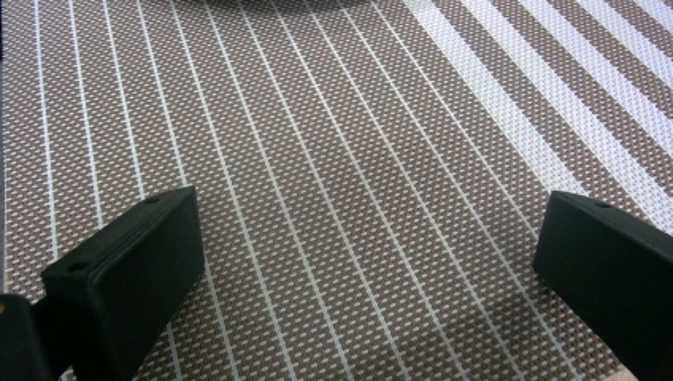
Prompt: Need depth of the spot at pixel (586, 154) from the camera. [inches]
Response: 4.4 in

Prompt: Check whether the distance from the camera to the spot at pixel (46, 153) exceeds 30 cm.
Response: Nope

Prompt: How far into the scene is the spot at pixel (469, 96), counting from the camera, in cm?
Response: 12.1 cm

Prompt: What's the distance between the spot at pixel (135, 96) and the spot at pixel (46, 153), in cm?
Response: 3.3 cm

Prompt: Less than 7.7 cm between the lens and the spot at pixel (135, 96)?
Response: Nope

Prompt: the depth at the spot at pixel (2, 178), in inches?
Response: 4.2 in

